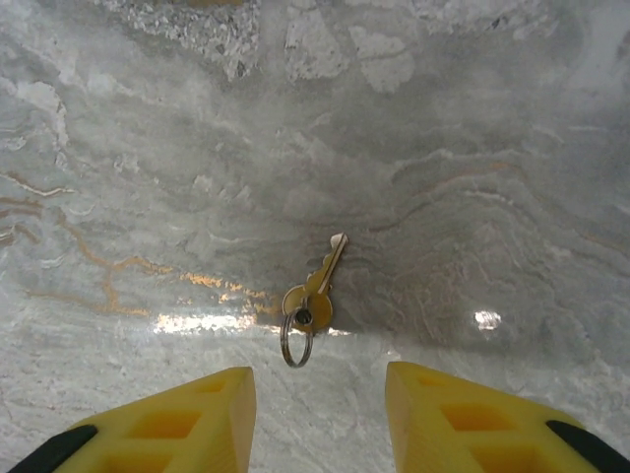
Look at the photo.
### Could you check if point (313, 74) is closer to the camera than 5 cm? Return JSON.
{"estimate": false}

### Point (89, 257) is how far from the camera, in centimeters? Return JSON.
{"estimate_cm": 11.5}

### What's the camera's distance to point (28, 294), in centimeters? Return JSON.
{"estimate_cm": 12.2}

